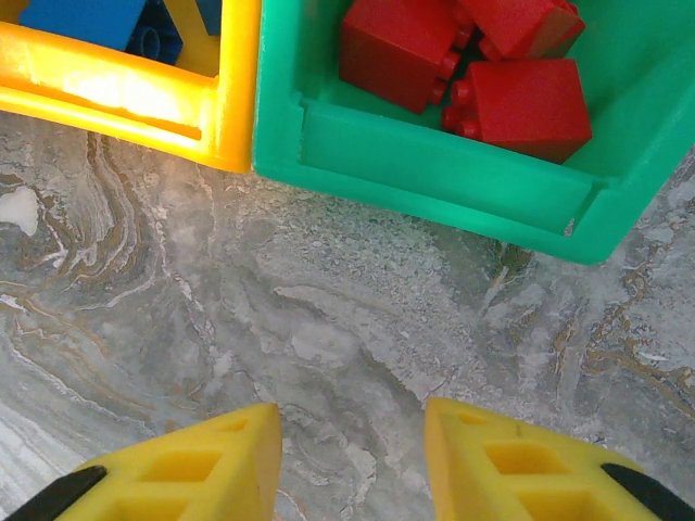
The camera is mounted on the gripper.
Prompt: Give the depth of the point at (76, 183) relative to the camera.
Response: 17.1 centimetres

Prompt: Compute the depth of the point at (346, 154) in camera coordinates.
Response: 13.3 centimetres

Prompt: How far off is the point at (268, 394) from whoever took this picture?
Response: 15.3 centimetres

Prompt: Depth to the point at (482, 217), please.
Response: 13.6 centimetres

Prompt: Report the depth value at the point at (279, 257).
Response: 16.5 centimetres

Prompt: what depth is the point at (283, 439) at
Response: 15.0 centimetres

